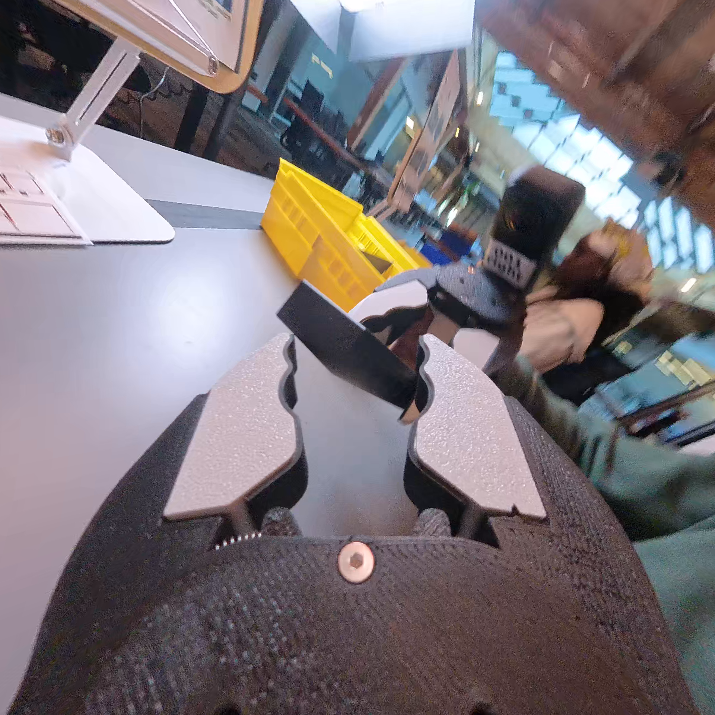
depth excess of point column 111, row 228 over the switch seen at column 344, row 348: 5.2 inches
depth excess of the yellow bin seen at column 325, row 240 over point column 82, row 303: 7.5 inches
depth excess of point column 692, row 261 over point column 404, row 385: 148.0 inches
point column 97, row 460 z-depth: 6.3 inches
the yellow bin seen at column 325, row 240 / the switch seen at column 344, row 348 distance: 12.0 inches
viewer distance to point column 83, row 475: 6.0 inches
point column 372, row 316 distance to camera: 8.1 inches
